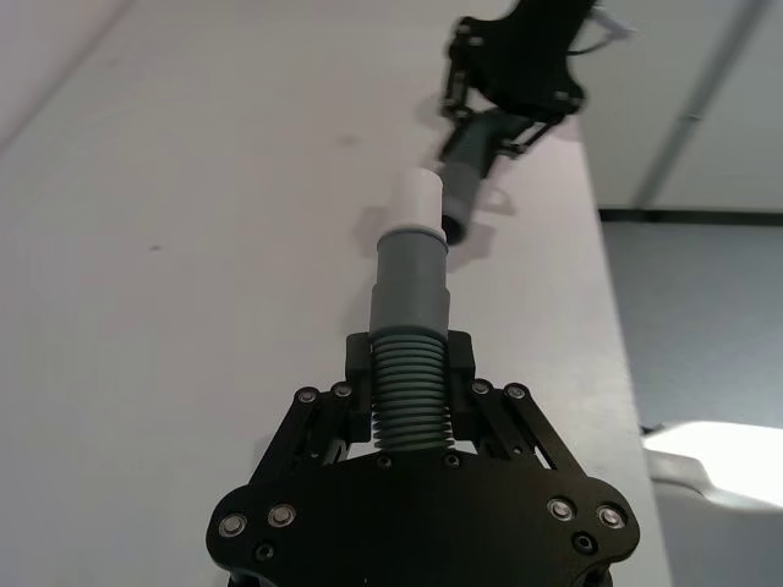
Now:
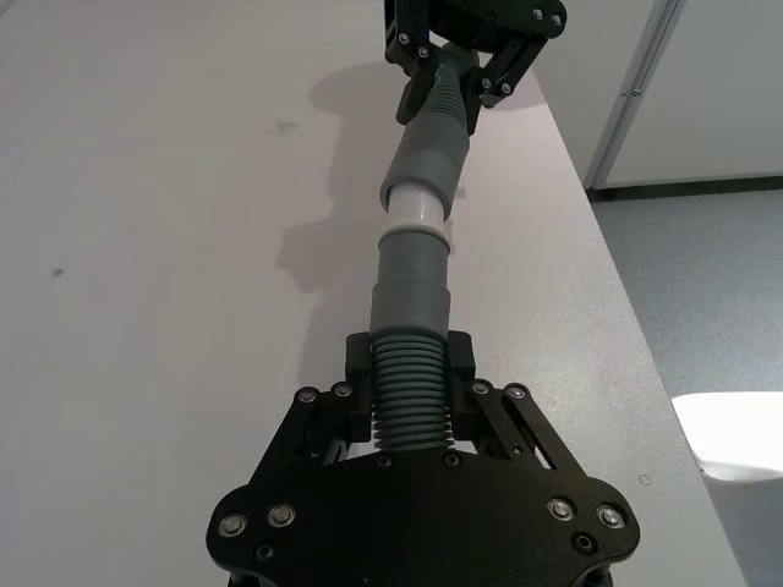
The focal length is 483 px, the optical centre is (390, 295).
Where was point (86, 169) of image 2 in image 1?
[182, 163]
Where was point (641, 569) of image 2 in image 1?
hidden
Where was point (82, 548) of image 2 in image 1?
[165, 459]
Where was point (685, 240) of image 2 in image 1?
[728, 270]
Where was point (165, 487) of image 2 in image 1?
[227, 425]
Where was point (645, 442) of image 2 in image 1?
[609, 444]
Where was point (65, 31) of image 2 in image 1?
[172, 37]
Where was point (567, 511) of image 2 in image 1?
on the gripper
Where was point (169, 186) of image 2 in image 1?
[247, 184]
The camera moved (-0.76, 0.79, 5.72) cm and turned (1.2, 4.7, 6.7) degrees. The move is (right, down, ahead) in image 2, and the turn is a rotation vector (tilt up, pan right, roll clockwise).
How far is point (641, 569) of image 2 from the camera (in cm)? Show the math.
Same point in image 1: hidden, so can't triangulate
Depth by eye ≈ 19.8 cm
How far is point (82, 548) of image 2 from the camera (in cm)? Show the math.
Same point in image 1: (165, 459)
Lens distortion: small
Corrected for the turn = (165, 459) rotated by (-1.2, -4.7, -6.7) degrees = (136, 506)
Shift in x = 136 - 82 = 54 px
Pixels from centre = 136 - 390 = -254 px
Depth = (focal length × move right - pixels from centre × move ahead) / shift = (483 × (-0.76) - (-254) × 5.72) / 54 = (-367.08 - (-1452.88)) / 54 = 1085.8 / 54 = 20.1 cm
